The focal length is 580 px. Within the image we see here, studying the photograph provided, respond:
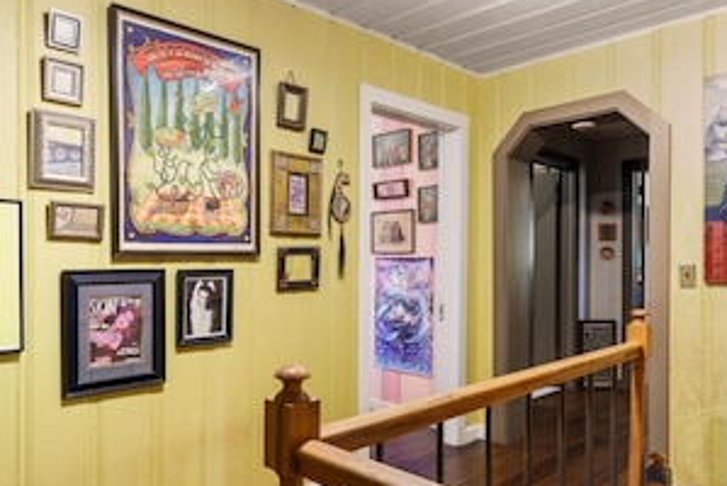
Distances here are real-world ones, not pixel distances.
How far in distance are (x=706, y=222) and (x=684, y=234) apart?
122 millimetres

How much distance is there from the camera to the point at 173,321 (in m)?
2.41

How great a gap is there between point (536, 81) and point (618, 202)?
250 cm

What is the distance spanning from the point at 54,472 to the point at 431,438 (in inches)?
99.1

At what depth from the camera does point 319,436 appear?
120 cm

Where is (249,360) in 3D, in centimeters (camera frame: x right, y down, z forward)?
(-54, 52, 270)

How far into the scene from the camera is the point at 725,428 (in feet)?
9.93

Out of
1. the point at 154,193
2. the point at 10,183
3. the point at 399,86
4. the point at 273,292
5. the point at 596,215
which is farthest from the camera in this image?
the point at 596,215

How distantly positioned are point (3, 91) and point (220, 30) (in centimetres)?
96

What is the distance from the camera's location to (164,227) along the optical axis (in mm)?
2323

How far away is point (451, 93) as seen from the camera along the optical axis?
379 cm

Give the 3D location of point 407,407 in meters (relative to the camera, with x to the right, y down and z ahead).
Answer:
(0.09, 0.37, 1.38)

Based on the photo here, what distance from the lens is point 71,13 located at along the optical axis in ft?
6.61

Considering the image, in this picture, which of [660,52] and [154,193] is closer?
[154,193]

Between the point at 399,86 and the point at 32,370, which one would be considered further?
the point at 399,86

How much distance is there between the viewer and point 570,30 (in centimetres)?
320

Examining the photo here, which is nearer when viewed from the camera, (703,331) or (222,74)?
(222,74)

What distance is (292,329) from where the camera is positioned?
290cm

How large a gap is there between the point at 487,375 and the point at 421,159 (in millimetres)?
1559

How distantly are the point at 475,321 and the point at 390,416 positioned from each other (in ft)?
8.93

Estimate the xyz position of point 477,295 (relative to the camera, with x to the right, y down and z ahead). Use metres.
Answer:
(0.74, 0.32, 4.00)

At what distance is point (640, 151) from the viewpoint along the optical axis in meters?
5.52

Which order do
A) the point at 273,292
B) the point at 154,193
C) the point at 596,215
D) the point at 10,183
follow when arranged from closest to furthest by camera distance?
the point at 10,183 < the point at 154,193 < the point at 273,292 < the point at 596,215
